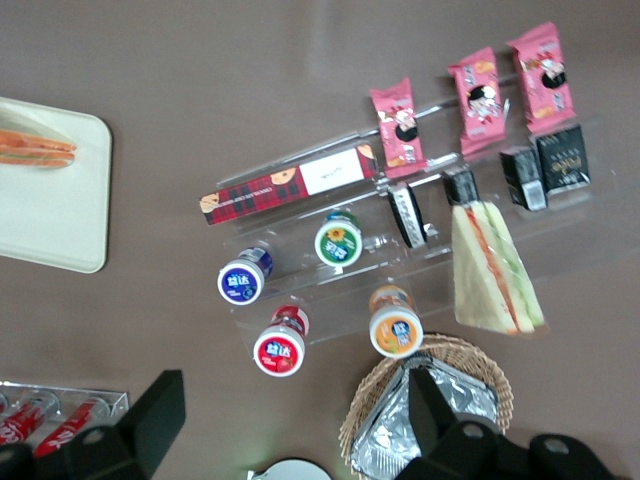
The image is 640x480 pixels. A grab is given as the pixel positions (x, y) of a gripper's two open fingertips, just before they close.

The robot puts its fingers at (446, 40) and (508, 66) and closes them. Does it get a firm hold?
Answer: No

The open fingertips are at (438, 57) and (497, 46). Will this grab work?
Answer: No

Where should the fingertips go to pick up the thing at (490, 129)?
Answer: [[442, 108], [506, 94]]

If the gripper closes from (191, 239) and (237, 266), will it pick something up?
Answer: No

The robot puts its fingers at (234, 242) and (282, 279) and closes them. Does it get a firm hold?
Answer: No

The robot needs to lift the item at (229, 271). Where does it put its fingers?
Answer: [[222, 257], [268, 295]]

